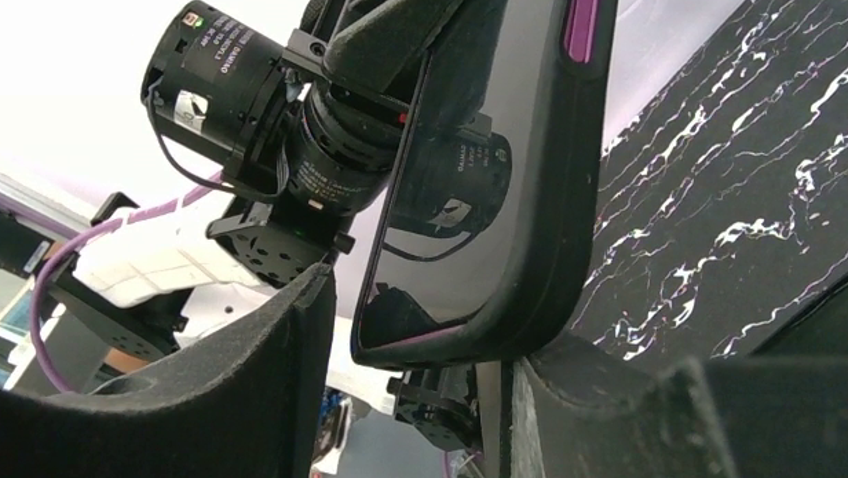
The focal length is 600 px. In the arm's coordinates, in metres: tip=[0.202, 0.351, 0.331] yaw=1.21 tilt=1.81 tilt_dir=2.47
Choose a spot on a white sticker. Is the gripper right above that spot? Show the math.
White sticker: pixel (189, 102)
Where the gripper would land: below the image
Error right in the image: about -0.060 m
Error up in the image: about 0.132 m
Image right, in the arm's axes = (cos(yaw), sin(yaw)) = (cos(1.21), sin(1.21)) = (0.353, 0.936)
Image up, in the arm's axes = (-sin(yaw), cos(yaw)) = (-0.936, 0.353)
Move = error right * image right + error up * image up = -0.060 * (0.353, 0.936) + 0.132 * (-0.936, 0.353) = (-0.145, -0.010) m
Target = tip + move = (0.202, 0.351) + (-0.145, -0.010) = (0.057, 0.341) m
Distance to move = sqrt((-0.145)^2 + (-0.010)^2) = 0.145 m
Lined up (within 0.02 m)? 0.145 >= 0.02, so no
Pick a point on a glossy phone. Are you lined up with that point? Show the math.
Glossy phone: pixel (489, 210)
Where the gripper would land: below the image
Error right in the image: about 0.042 m
Error up in the image: about -0.041 m (measured parallel to the ground, though from here the point appears above the landing spot)
Image right, in the arm's axes = (cos(yaw), sin(yaw)) = (cos(1.21), sin(1.21)) = (0.353, 0.936)
Image up, in the arm's axes = (-sin(yaw), cos(yaw)) = (-0.936, 0.353)
Move = error right * image right + error up * image up = 0.042 * (0.353, 0.936) + (-0.041) * (-0.936, 0.353) = (0.053, 0.025) m
Target = tip + move = (0.202, 0.351) + (0.053, 0.025) = (0.255, 0.376) m
Distance to move = sqrt(0.053^2 + 0.025^2) = 0.059 m
Lined up (within 0.02 m)? 0.059 >= 0.02, so no
